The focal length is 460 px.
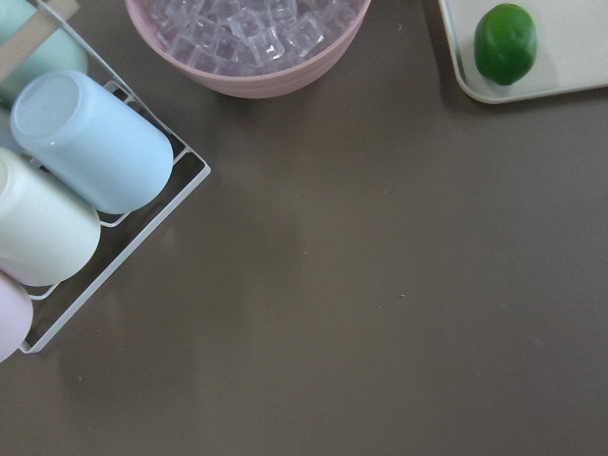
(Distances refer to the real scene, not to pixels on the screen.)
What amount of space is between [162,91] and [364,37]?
200 mm

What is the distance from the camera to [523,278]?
385 mm

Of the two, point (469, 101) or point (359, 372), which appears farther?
point (469, 101)

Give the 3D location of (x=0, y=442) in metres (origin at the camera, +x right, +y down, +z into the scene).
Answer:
(-0.260, 0.184, 0.387)

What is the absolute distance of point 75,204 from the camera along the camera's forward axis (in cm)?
31.2

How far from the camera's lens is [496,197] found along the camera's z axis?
400 mm

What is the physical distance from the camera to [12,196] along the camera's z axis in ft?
0.880

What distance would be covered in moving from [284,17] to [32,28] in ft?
0.601

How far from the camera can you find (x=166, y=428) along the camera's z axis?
0.381 m

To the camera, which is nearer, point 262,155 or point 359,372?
point 359,372

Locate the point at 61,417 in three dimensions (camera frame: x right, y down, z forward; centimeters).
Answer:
(-20.7, 16.2, 38.8)

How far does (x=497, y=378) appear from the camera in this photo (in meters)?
0.371

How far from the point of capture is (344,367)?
38.1 centimetres

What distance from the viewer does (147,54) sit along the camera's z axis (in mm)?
449

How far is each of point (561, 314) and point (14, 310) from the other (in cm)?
41.9

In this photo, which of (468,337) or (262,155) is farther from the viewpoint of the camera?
(262,155)

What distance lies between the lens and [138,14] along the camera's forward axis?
35.8cm

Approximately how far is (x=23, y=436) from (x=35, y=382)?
1.78 inches

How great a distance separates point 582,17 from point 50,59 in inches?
17.87

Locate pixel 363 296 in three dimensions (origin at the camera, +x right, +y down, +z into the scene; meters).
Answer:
(0.051, 0.058, 0.391)

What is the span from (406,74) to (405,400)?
29.0cm
